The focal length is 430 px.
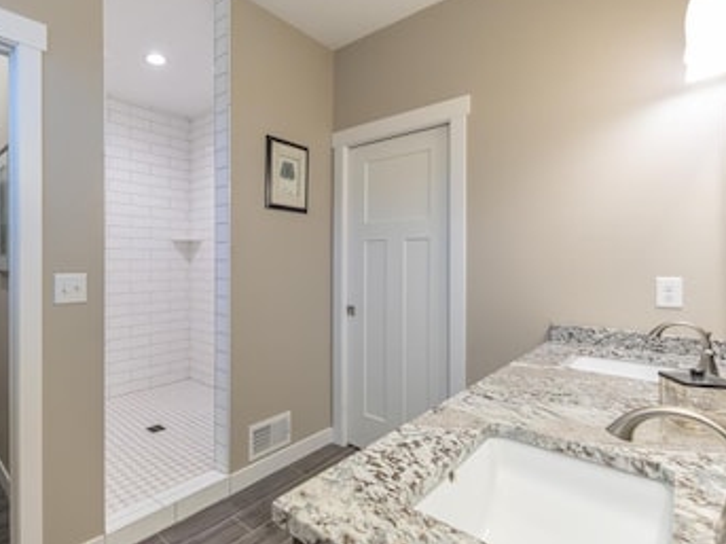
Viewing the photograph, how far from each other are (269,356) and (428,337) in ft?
2.94

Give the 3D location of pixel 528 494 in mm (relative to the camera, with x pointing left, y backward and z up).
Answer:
(-303, -1031, -455)

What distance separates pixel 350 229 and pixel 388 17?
1253 mm

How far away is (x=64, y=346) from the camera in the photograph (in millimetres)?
1399

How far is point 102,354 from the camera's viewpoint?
154 centimetres

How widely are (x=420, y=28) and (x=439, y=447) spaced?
92.3 inches

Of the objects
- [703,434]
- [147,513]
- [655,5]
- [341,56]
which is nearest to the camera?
[703,434]

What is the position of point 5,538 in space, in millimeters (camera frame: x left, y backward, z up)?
(1521, -1530, -1135)

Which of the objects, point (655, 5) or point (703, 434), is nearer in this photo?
point (703, 434)

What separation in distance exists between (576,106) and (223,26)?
5.65 feet

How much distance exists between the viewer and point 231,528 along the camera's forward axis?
1.89m

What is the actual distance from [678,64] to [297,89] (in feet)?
5.55

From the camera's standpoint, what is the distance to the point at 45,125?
1291 millimetres

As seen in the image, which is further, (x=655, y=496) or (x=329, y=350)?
(x=329, y=350)

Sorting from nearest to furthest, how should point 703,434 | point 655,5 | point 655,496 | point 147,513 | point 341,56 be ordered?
point 655,496
point 703,434
point 147,513
point 655,5
point 341,56

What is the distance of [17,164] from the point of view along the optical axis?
122 cm

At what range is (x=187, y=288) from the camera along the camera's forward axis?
397cm

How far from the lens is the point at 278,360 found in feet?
8.00

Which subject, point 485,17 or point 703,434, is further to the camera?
point 485,17

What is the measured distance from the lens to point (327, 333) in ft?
9.34

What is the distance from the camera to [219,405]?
7.15ft

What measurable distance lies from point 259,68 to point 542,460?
2.15 meters

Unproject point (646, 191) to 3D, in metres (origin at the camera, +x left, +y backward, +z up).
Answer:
(-1.07, -2.09, 0.34)
